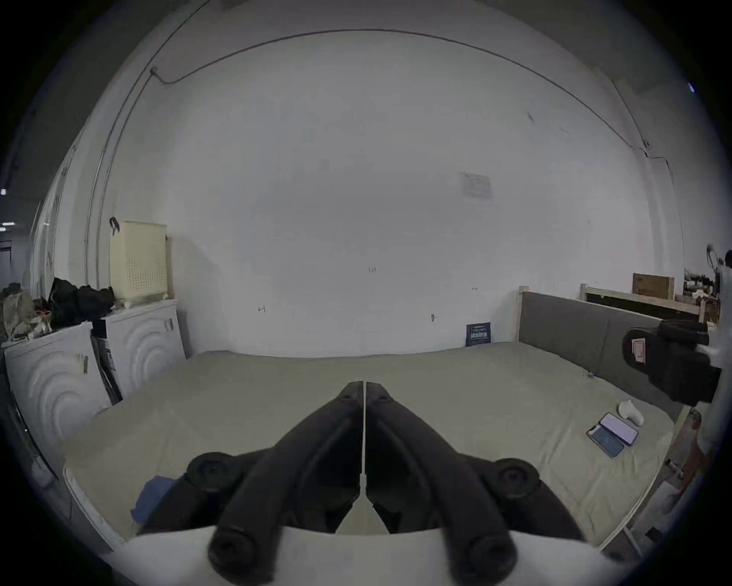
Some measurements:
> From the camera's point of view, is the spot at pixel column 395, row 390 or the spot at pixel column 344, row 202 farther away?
The spot at pixel column 344, row 202
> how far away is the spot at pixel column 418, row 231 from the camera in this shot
About 111.1 cm
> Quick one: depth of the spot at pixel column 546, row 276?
About 114.8 cm
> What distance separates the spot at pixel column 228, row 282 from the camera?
About 111.8 cm
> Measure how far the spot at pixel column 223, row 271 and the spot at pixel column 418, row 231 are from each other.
About 115.2 cm
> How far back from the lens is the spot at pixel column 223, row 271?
About 111.0 cm
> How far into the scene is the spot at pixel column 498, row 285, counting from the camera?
About 115.1 cm
